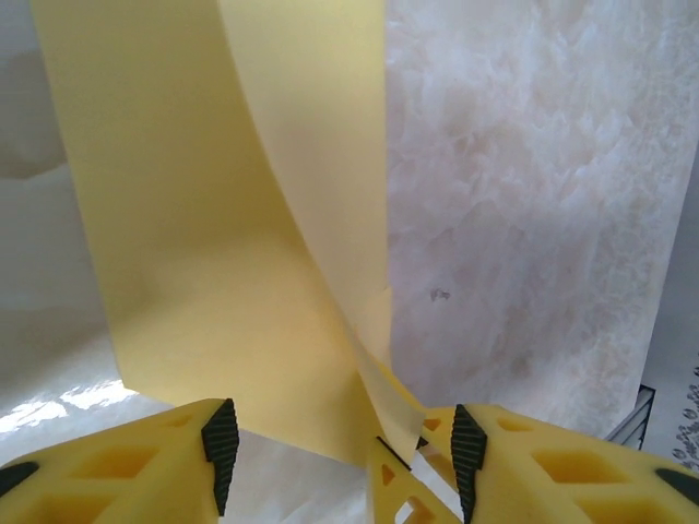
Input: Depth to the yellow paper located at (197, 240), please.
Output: ~4.7 inches.
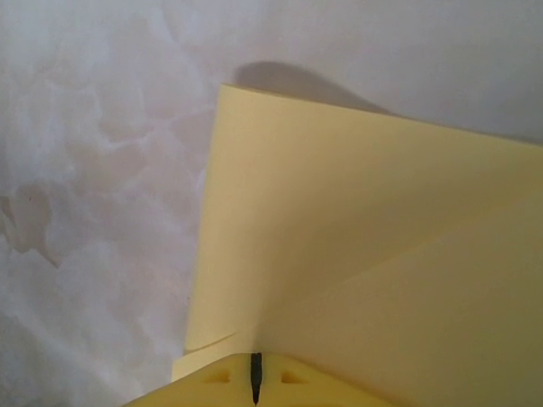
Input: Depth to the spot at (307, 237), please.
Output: ~3.3 inches.
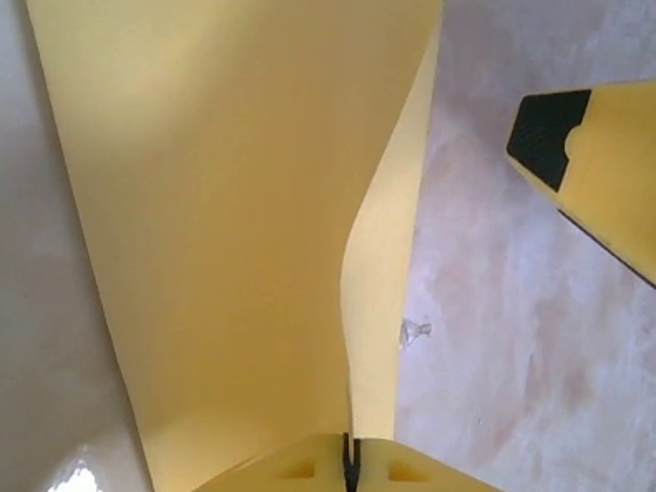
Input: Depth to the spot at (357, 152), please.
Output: ~5.6 inches.
